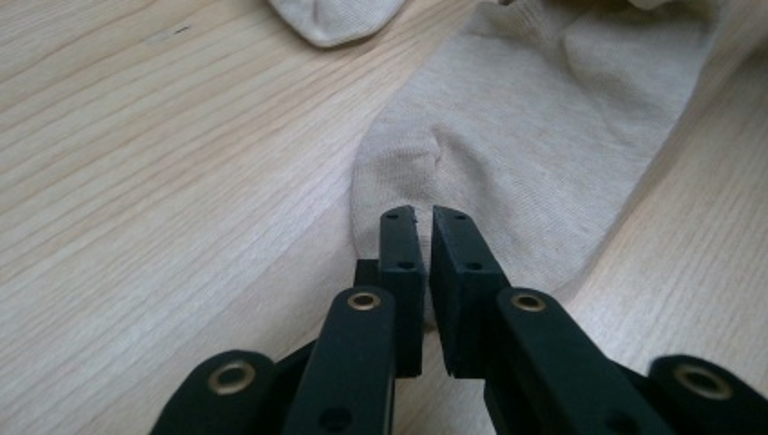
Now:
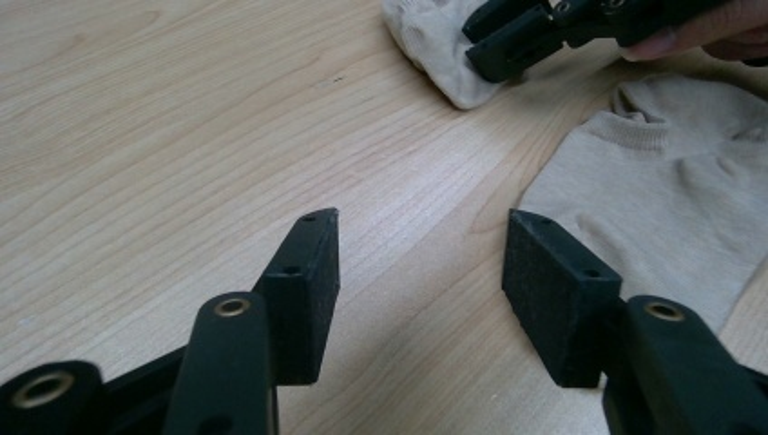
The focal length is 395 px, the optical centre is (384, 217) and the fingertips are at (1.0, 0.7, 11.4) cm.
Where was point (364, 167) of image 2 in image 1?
[207, 157]
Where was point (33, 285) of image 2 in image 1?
out of view
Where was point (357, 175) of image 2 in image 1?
[195, 168]
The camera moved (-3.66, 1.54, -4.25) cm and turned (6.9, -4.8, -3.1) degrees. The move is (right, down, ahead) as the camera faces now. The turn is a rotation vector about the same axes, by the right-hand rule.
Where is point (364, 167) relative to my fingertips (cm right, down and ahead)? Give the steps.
In image 1: (207, 157)
Lens distortion: small
With the camera's turn undone = (207, 157) rotated by (-6.9, 4.8, 3.1) degrees = (249, 198)
Shift in x = 249 - 364 = -115 px
Pixels from centre = 249 - 384 = -135 px
Depth = (focal length * move right - pixels from centre * move ahead) / shift = (395 * (-3.66) - (-135) * (-4.25)) / (-115) = (-1445.7 - 573.75) / (-115) = -2019.45 / (-115) = 17.6 cm
Right of the camera = (x - centre x) * depth / focal length = (364 - 384) * 17.6 / 395 = -0.9 cm
Down from the camera = (y - centre y) * depth / focal length = (167 - 217) * 17.6 / 395 = -2.2 cm
From the fingertips = (right, down, depth) - fingertips = (-0.9, -2.2, 17.6) - (1.0, 0.7, 11.4) = (-1.9, -2.9, 6.2) cm
Would the fingertips close on that exact spot? no
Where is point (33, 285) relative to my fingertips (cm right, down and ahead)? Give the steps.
In image 1: out of view, so can't triangulate
Estimated depth ≈ 13.8 cm
Right of the camera = (x - centre x) * depth / focal length = (33 - 384) * 13.8 / 395 = -12.3 cm
Down from the camera = (y - centre y) * depth / focal length = (285 - 217) * 13.8 / 395 = 2.4 cm
From the fingertips = (right, down, depth) - fingertips = (-12.3, 2.4, 13.8) - (1.0, 0.7, 11.4) = (-13.3, 1.7, 2.4) cm
Would the fingertips close on that exact spot? no
